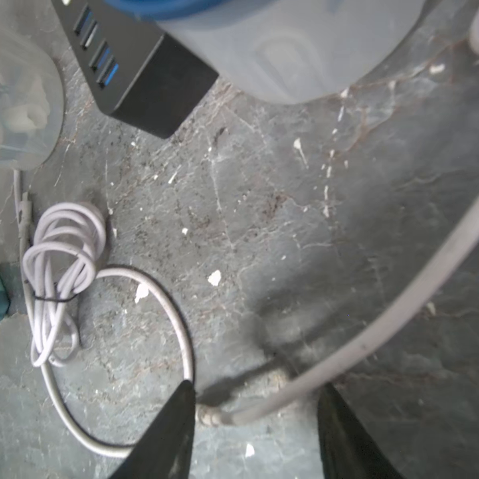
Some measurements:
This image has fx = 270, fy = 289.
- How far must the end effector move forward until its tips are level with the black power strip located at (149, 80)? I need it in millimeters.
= 53
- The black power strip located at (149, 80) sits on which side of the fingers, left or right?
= left
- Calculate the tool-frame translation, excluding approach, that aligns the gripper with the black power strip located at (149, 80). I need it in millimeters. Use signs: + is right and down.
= (-43, -93)
